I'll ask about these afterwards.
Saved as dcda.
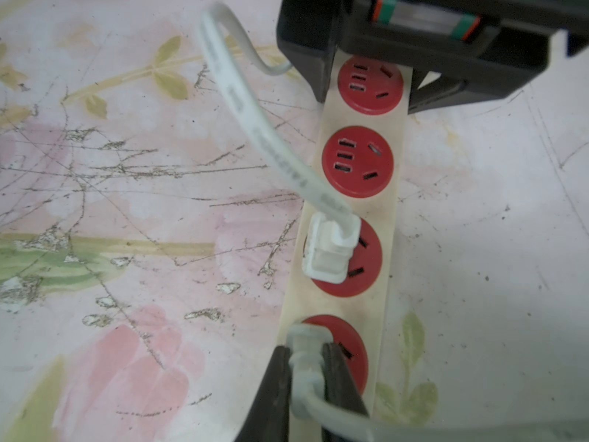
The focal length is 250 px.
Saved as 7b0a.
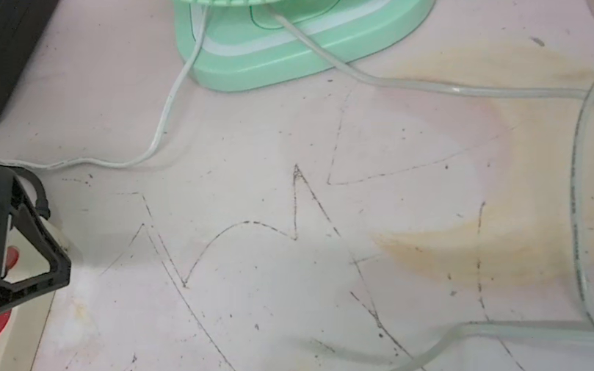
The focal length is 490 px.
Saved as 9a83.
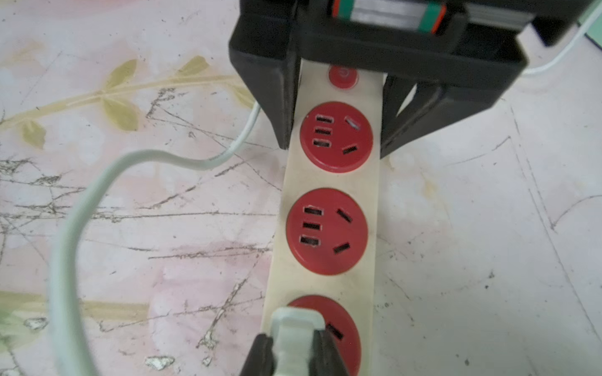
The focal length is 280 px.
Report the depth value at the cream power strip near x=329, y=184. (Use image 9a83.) approximately 13.9 cm
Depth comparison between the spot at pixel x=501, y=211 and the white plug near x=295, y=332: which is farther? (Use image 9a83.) the spot at pixel x=501, y=211
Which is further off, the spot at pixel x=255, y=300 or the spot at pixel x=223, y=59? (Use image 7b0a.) the spot at pixel x=223, y=59
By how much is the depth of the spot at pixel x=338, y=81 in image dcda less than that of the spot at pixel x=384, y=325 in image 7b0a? 12.4 cm
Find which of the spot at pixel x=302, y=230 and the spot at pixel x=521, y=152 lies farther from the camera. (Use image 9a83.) the spot at pixel x=521, y=152
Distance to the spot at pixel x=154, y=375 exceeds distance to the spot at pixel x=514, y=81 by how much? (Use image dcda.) approximately 5.0 cm
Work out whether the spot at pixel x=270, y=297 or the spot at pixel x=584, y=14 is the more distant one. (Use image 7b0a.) the spot at pixel x=584, y=14
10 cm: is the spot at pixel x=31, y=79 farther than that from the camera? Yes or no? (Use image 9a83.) yes
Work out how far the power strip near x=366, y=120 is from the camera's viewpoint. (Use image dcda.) approximately 13.8 cm
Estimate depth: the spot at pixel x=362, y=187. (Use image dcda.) approximately 12.7 cm
